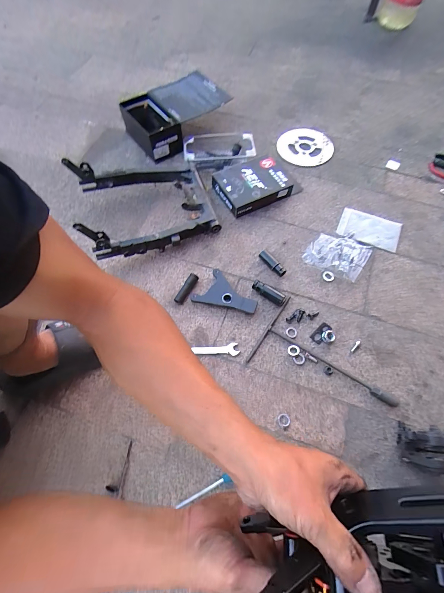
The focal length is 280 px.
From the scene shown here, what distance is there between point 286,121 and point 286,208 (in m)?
0.394

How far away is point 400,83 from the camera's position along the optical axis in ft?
3.374

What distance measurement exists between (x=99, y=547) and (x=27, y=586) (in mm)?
55

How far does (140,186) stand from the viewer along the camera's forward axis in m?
0.752

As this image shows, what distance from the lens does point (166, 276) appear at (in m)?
0.666

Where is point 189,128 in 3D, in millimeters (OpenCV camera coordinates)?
(-98, -516, 852)

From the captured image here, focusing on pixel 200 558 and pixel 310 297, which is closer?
pixel 200 558

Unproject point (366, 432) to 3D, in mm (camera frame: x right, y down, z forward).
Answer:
(266, 250, 511)

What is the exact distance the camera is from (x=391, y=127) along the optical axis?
0.902 m

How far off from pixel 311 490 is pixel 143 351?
178 mm

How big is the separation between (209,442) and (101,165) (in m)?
0.875

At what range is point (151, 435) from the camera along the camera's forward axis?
51.5 cm

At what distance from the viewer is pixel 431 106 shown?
93.5 cm

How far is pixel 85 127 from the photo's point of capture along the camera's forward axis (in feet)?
2.975

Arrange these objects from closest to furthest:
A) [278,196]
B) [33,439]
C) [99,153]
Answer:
[33,439]
[278,196]
[99,153]

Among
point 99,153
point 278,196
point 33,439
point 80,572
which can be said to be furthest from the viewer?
point 99,153

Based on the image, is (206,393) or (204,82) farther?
(204,82)

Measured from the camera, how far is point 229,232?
71.6 centimetres

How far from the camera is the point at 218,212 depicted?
2.455 ft

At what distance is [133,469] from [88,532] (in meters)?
0.254

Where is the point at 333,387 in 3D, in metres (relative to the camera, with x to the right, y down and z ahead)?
(0.223, 0.183, 0.557)

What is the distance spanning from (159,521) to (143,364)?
0.519 ft

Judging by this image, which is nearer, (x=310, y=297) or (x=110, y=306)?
(x=110, y=306)
